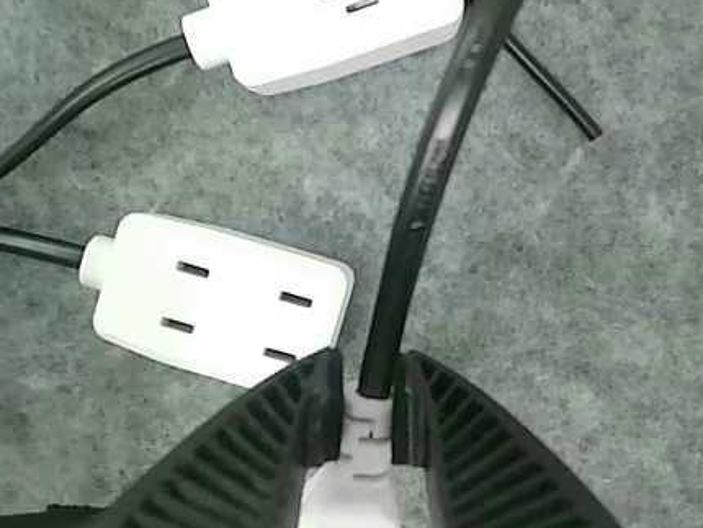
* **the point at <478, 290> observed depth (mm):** 170
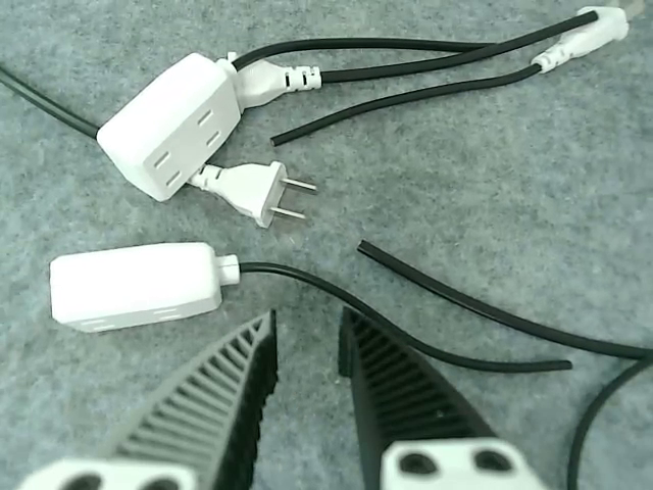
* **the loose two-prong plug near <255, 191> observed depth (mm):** 175
